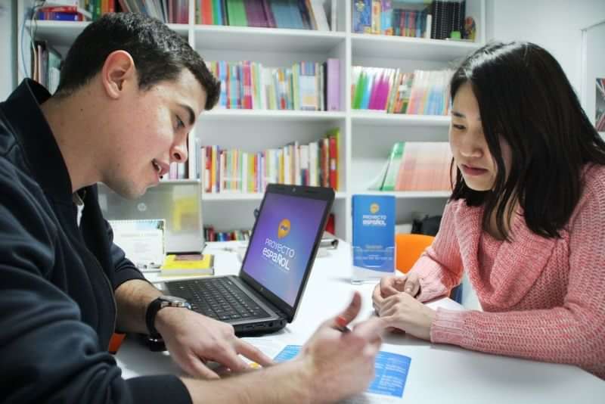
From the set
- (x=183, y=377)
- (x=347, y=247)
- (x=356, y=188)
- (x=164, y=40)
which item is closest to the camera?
(x=183, y=377)

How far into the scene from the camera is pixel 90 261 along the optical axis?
77 cm

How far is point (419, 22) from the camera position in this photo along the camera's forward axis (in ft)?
9.14

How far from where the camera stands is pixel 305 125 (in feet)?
9.33

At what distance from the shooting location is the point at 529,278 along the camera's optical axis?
92 cm

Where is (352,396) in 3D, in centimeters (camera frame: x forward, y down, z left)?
(61, 29, -7)

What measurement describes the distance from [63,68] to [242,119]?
6.19 ft

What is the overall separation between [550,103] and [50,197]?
1.02m

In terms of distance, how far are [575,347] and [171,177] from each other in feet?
6.55

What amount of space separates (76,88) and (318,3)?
2.09m

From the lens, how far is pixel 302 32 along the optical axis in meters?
2.44

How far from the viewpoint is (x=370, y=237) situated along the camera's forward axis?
1.33 m

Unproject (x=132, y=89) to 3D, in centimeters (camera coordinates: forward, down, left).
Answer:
(77, -21, 31)

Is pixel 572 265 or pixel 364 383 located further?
pixel 572 265

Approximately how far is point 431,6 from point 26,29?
245 centimetres

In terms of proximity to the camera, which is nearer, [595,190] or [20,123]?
[20,123]

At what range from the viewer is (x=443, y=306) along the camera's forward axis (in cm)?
110

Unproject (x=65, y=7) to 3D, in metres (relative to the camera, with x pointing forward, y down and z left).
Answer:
(2.27, -1.06, 1.29)

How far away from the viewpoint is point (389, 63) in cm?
294

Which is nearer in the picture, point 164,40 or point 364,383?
point 364,383

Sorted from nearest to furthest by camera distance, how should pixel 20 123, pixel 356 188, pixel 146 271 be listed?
pixel 20 123 → pixel 146 271 → pixel 356 188

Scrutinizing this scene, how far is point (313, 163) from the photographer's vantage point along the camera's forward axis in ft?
8.63

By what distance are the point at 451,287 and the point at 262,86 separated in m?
1.72
